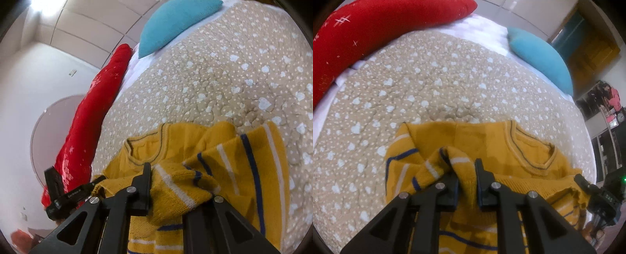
> What's the depth of the turquoise pillow seen at (542, 56) in this frame, in centimetres?
38.6 cm
> The surface at (429, 166) — depth, in centimetres?
9.9 cm
> From the camera, how far is the surface at (487, 45), in centimetres?
38.5 cm
> Depth reading at the surface at (371, 107), in centimetres?
13.3 cm
> How far is the surface at (481, 172) from the turquoise pillow seen at (542, 56), in centimetres?
56.2 cm
> Q: distance between the surface at (429, 166) and the surface at (384, 133), in centimetres?
8.7 cm
> Is the surface at (424, 38) more than 60 cm from where the picture was taken? Reply YES or NO.
NO
> Give me the depth of the surface at (473, 80). Use centimetres.
23.2 cm
